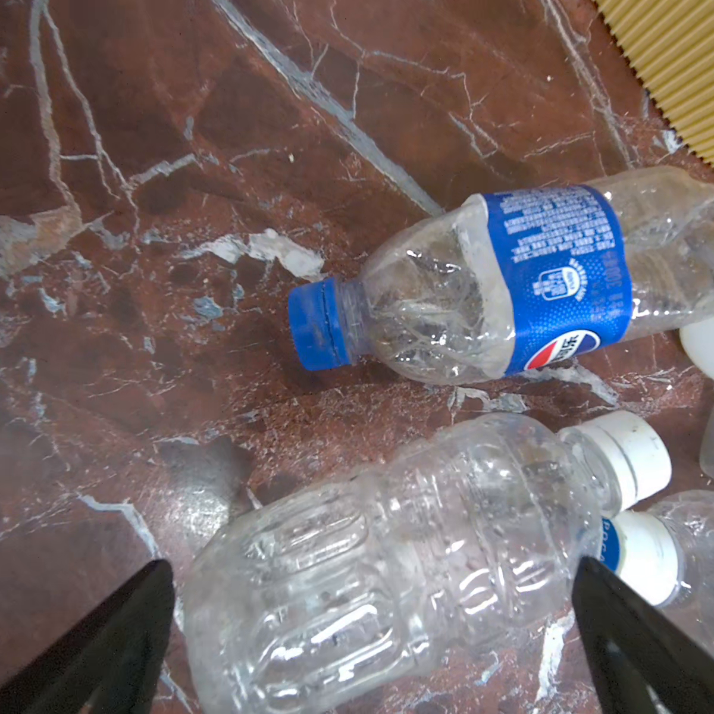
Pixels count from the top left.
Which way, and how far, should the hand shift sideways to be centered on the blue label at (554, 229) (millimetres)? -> Around 63 mm right.
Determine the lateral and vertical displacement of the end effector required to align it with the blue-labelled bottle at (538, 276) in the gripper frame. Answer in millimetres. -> It's 56 mm right and 51 mm up in the gripper's frame.
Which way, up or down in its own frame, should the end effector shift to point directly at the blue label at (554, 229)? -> In the gripper's own frame, pointing straight at the blue label at (554, 229) requires the gripper to move up.
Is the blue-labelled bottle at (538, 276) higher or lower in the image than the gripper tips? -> In the image, the blue-labelled bottle at (538, 276) appears higher than the gripper tips.
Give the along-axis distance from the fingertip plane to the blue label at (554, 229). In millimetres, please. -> Roughly 75 mm.
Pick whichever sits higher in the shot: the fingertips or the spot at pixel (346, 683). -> In the shot, the fingertips appear higher than the spot at pixel (346, 683).
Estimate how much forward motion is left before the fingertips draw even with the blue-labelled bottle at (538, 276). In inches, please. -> It's 2.5 in.
